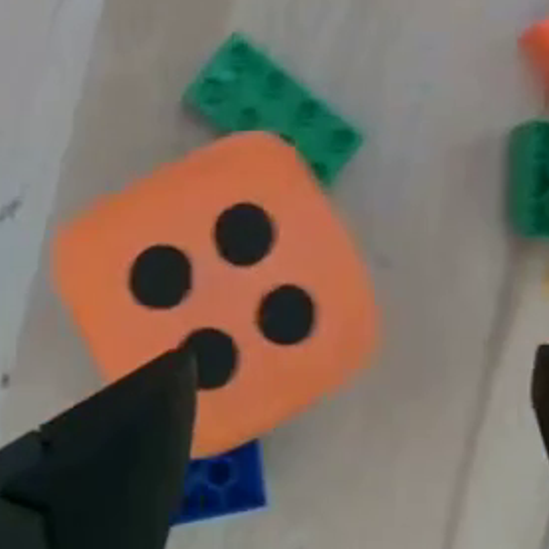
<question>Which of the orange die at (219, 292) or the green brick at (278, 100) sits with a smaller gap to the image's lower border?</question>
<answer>the orange die</answer>
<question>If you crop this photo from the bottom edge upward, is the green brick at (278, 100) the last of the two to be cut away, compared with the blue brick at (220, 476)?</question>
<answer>yes</answer>
